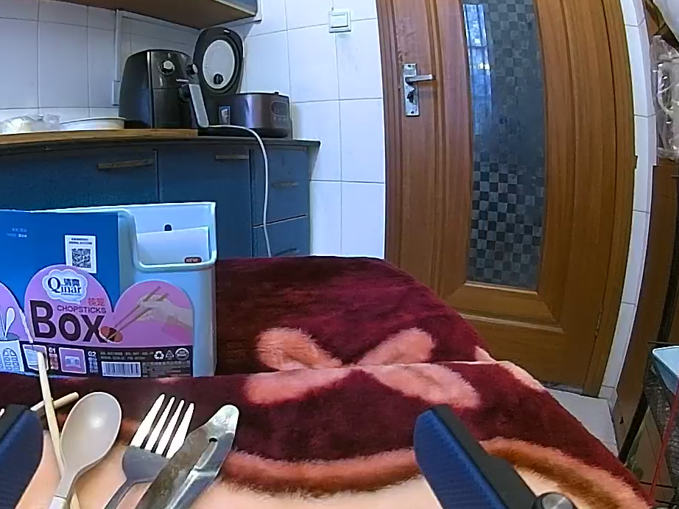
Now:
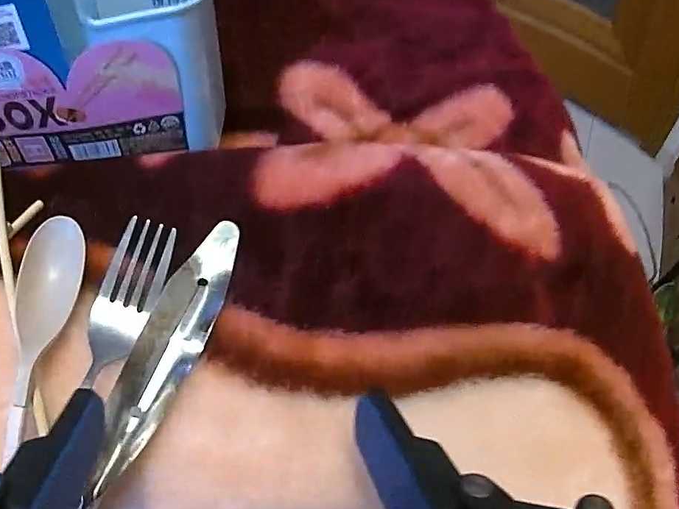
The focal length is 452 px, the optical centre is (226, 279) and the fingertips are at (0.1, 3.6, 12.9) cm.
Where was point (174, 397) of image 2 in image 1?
[193, 503]
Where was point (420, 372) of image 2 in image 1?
[387, 475]
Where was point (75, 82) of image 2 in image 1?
[121, 307]
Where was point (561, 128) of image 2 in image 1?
[474, 345]
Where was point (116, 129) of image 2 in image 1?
[142, 352]
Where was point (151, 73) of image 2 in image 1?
[175, 311]
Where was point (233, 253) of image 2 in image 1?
[235, 424]
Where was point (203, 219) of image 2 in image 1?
[210, 409]
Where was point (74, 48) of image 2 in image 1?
[126, 281]
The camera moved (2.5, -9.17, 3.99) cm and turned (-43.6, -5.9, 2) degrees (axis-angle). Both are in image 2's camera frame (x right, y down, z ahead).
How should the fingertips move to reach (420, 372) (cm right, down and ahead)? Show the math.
Same point in image 1: (387, 475)
Lens distortion: too large to triangulate
Depth by eye ≈ 14.2 cm
Right of the camera ≈ 6.6 cm
Down from the camera ≈ 3.2 cm
Offset = (right, down, depth) − fingertips = (6.6, 3.2, 14.2) − (0.1, 3.6, 12.9) = (6.5, -0.4, 1.3) cm
Between the fingers? no
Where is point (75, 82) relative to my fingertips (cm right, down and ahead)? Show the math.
Same point in image 1: (121, 307)
Lens distortion: too large to triangulate
Depth by eye ≈ 17.9 cm
Right of the camera ≈ -6.7 cm
Down from the camera ≈ -8.7 cm
Offset = (right, down, depth) − fingertips = (-6.7, -8.7, 17.9) − (0.1, 3.6, 12.9) = (-6.8, -12.3, 5.0) cm
Between the fingers? no
